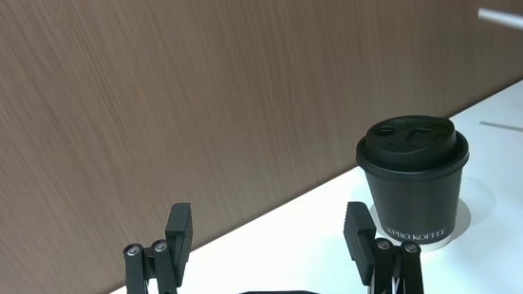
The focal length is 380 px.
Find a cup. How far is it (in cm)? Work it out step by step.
Pixel: (413, 157)
Opposite edges: (362, 168), (459, 188)
Apparent span = sqrt((459 - 362)**2 + (188 - 168)**2) = 99 px
Real span ~ 8.0 cm
Depth = focal length * real span / apparent span = 380 * 8.0 / 99 = 30.7 cm
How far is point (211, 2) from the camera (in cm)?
35.5
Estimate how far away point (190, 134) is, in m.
0.385
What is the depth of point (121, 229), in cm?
38.4
